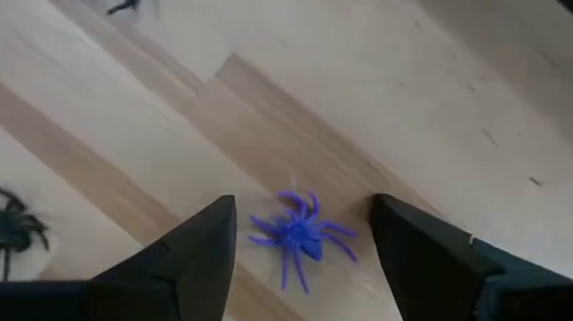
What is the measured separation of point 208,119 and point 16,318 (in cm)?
7.7

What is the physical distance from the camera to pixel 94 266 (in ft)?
0.387

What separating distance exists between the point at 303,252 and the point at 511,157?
0.228 feet

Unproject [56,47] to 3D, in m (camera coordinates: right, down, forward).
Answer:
(-0.071, -0.035, 0.104)

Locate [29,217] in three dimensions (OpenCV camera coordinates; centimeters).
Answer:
(-8.8, 2.0, 11.6)

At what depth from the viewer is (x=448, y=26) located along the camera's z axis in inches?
3.84

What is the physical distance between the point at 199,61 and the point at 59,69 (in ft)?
0.149

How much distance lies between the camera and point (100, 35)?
0.102 m

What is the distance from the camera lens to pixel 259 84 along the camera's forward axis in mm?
103

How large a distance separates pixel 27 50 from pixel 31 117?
0.021 metres

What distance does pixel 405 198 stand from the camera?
0.355 ft

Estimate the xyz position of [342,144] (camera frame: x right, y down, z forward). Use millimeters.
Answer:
(17, -5, 106)

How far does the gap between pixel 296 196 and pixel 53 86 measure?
0.277ft

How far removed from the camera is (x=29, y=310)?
3.5cm

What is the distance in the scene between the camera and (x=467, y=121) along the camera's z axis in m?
0.103

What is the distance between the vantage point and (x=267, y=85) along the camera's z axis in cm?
10.3

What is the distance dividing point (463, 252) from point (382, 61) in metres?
0.057

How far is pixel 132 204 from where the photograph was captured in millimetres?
113
